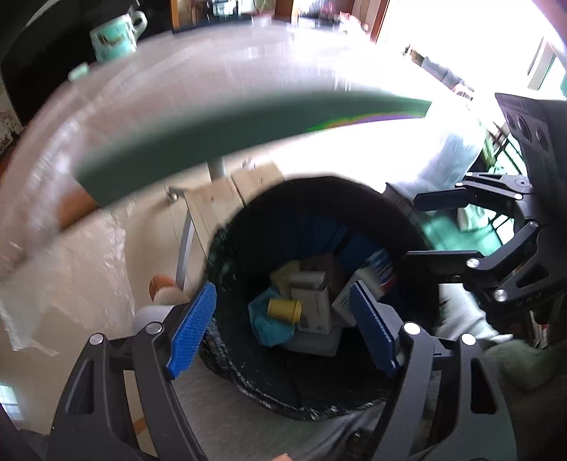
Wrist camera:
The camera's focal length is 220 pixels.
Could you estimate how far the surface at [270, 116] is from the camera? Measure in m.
0.104 metres
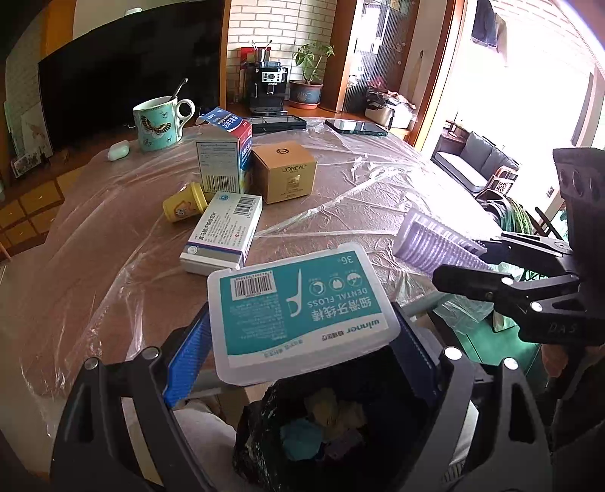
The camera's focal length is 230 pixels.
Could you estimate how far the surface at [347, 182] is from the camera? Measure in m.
0.296 metres
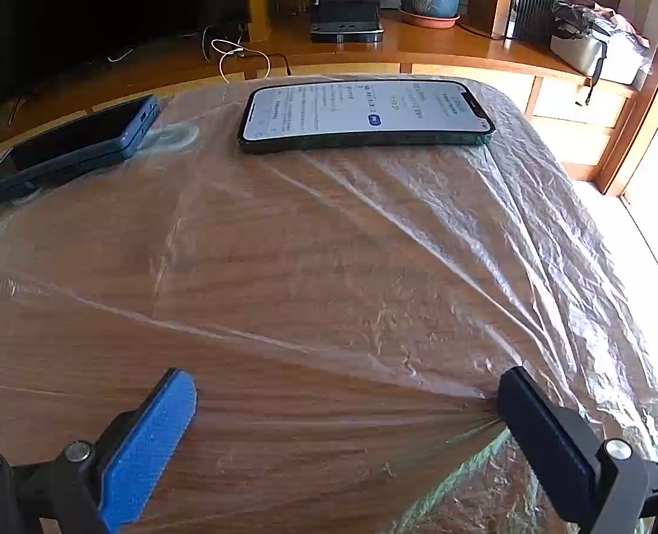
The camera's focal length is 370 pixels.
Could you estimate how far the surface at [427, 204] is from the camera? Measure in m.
0.155 metres
